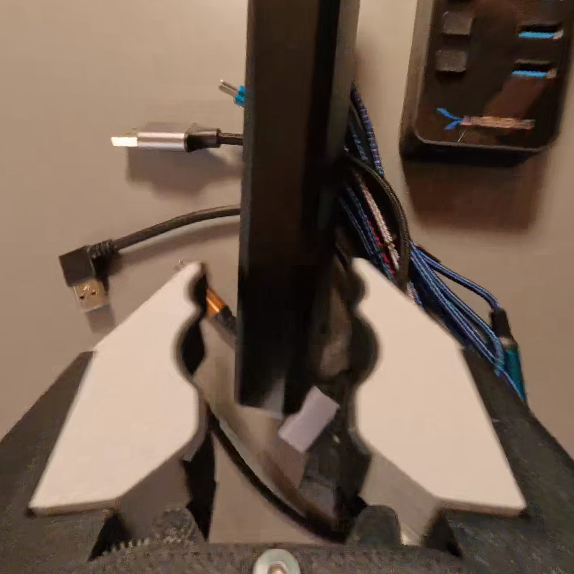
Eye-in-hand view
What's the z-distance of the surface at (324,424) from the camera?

It's roughly 170 millimeters from the lens.

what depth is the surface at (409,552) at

It's 52 millimeters away.

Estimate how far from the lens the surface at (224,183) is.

175 millimeters or so.

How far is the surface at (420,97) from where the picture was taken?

Somewhere near 144 millimeters.

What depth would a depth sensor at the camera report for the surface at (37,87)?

Roughly 177 millimeters.

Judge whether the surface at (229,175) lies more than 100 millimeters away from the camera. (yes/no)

Yes

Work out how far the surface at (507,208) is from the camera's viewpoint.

Its depth is about 167 millimeters.

